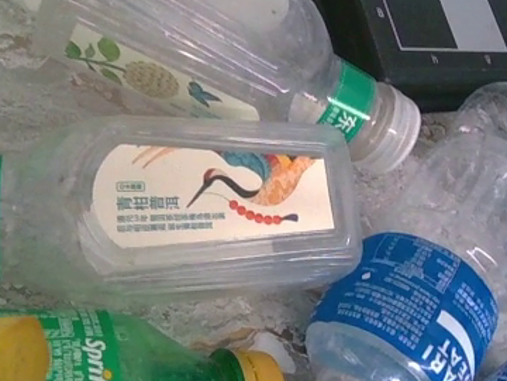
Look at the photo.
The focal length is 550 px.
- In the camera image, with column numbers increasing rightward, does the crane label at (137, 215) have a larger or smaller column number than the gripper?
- smaller
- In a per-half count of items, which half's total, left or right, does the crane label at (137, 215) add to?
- left
